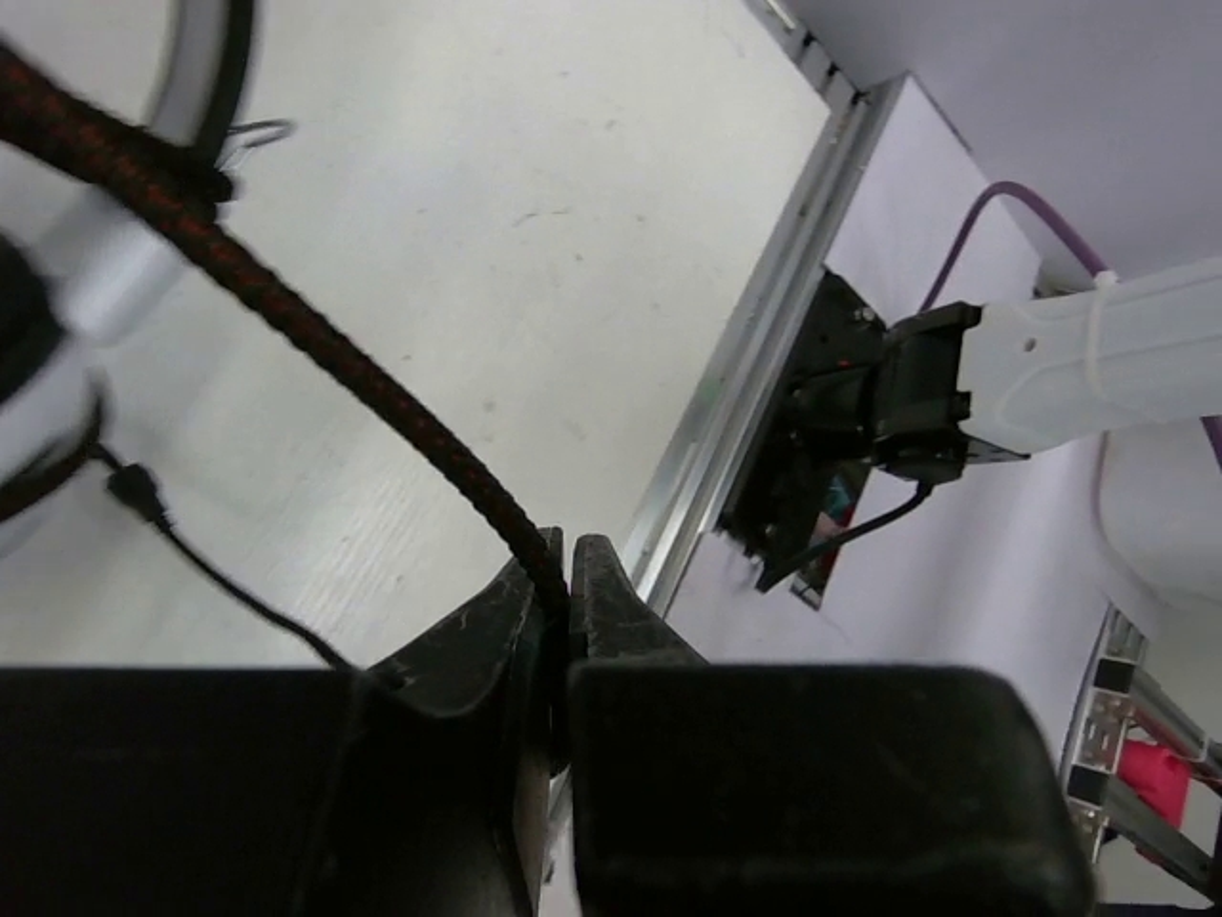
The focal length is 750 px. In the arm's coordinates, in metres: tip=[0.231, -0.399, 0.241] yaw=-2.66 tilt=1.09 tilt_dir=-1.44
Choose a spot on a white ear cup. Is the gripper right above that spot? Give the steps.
White ear cup: pixel (84, 287)
Where the gripper would land: (312, 541)
Error right in the image: about -0.085 m
Error up in the image: about 0.053 m
Image right, in the arm's axes = (cos(yaw), sin(yaw)) = (cos(-2.66), sin(-2.66)) = (-0.886, -0.463)
Image up, in the arm's axes = (-sin(yaw), cos(yaw)) = (0.463, -0.886)
Move = error right * image right + error up * image up = -0.085 * (-0.886, -0.463) + 0.053 * (0.463, -0.886) = (0.100, -0.008) m
Target = tip + move = (0.231, -0.399) + (0.100, -0.008) = (0.331, -0.407) m
Length of the move = sqrt(0.100^2 + (-0.008)^2) = 0.100 m
Lined up (within 0.02 m)? 0.100 >= 0.02, so no
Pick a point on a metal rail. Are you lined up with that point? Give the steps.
Metal rail: pixel (753, 363)
Where the gripper would land: (312, 541)
Error right in the image: about 0.277 m
Error up in the image: about 0.118 m
Image right, in the arm's axes = (cos(yaw), sin(yaw)) = (cos(-2.66), sin(-2.66)) = (-0.886, -0.463)
Image up, in the arm's axes = (-sin(yaw), cos(yaw)) = (0.463, -0.886)
Move = error right * image right + error up * image up = 0.277 * (-0.886, -0.463) + 0.118 * (0.463, -0.886) = (-0.191, -0.233) m
Target = tip + move = (0.231, -0.399) + (-0.191, -0.233) = (0.040, -0.632) m
Length of the move = sqrt((-0.191)^2 + (-0.233)^2) = 0.301 m
Lined up (within 0.02 m)? 0.301 >= 0.02, so no
